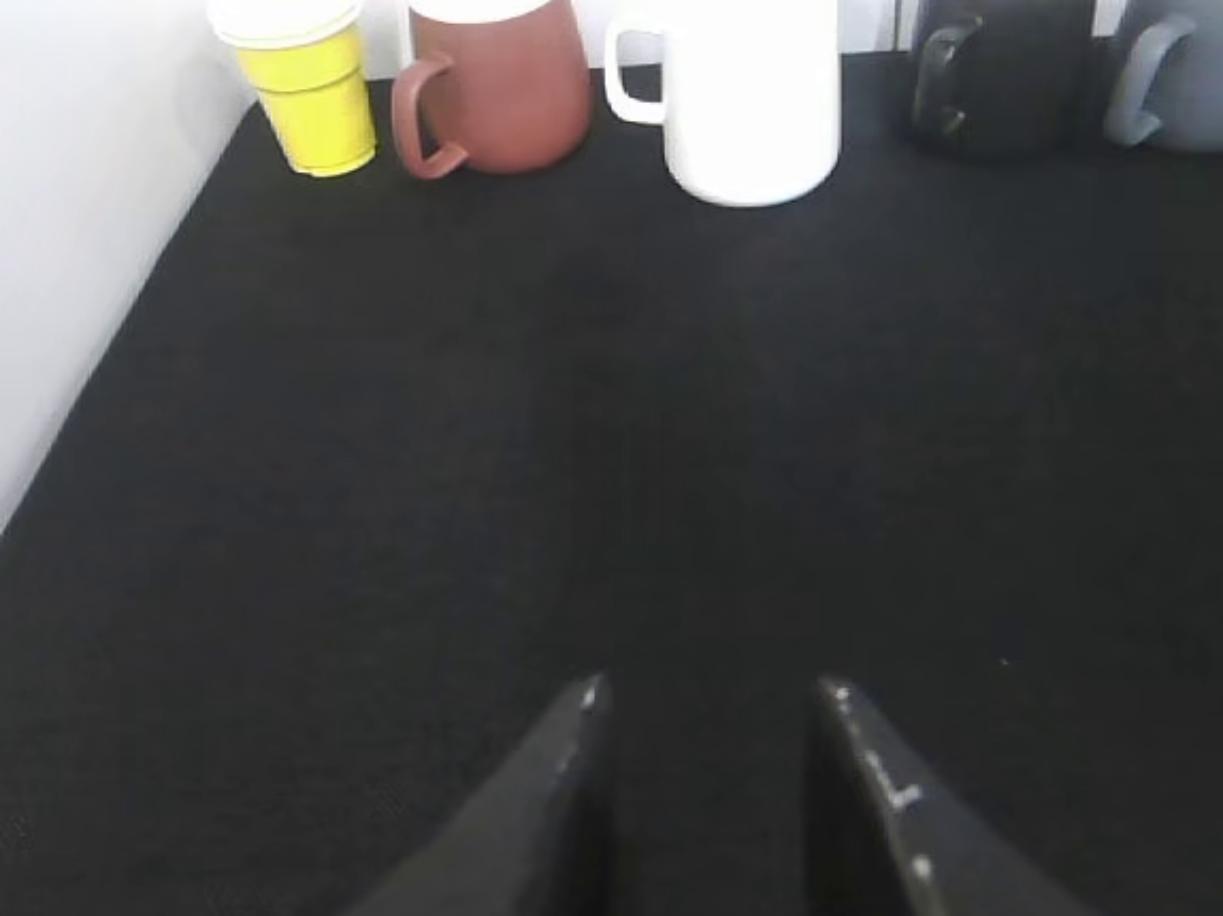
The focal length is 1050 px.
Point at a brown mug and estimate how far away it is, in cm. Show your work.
Pixel: (493, 86)
Endpoints: (393, 89), (591, 89)
Span in the image = 591 - 393 = 198 px
Real span ≈ 10.5 cm
Depth = focal length · real span / span in the image = 1050 · 10.5 / 198 = 55.7 cm
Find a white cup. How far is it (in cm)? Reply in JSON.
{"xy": [746, 94], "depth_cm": 48.4}
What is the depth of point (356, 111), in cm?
55.5
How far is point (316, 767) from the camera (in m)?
0.315
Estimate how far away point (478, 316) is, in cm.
46.4
